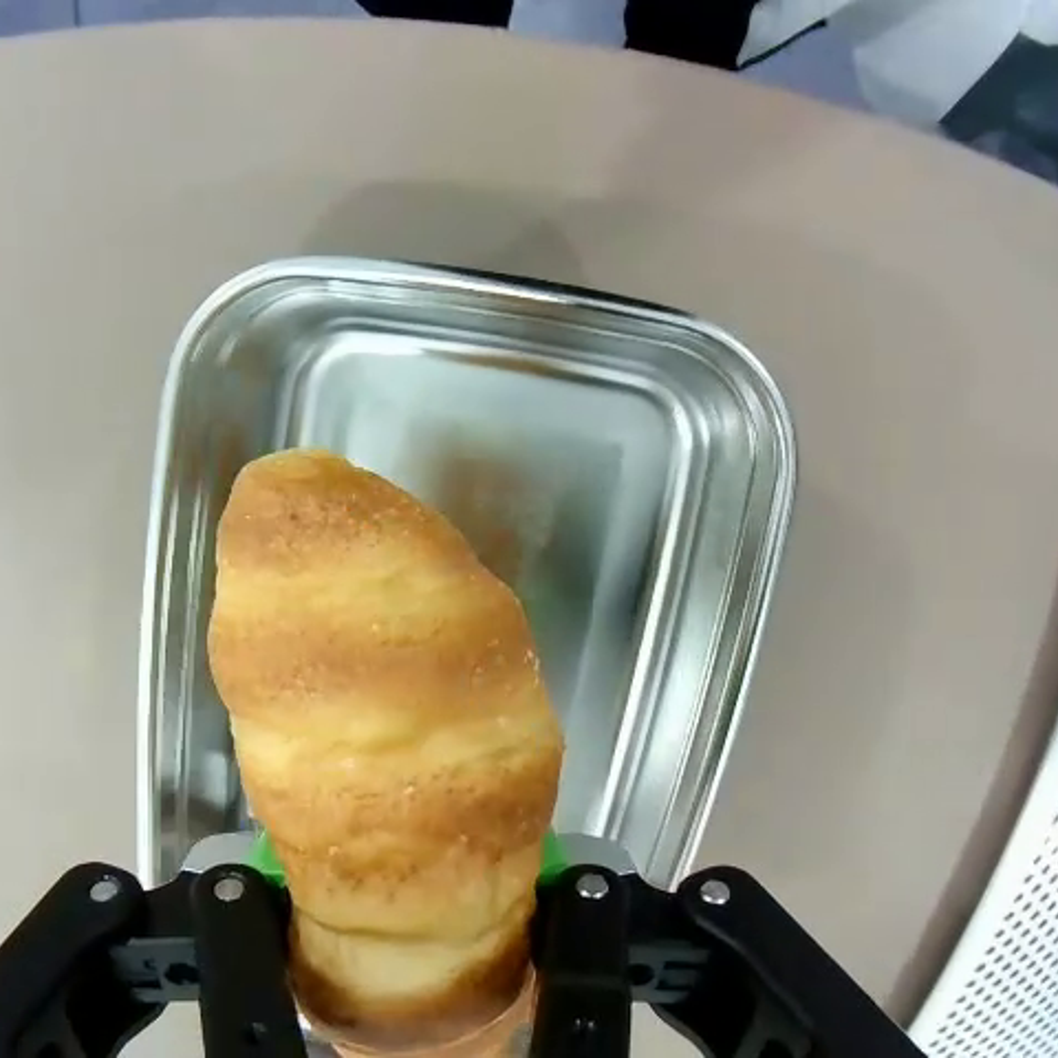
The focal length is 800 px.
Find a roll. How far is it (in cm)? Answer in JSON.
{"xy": [384, 728], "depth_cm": 9.3}
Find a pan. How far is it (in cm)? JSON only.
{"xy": [682, 576], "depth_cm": 19.3}
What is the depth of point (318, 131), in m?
0.191
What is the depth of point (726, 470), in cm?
16.8
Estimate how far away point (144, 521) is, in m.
0.222
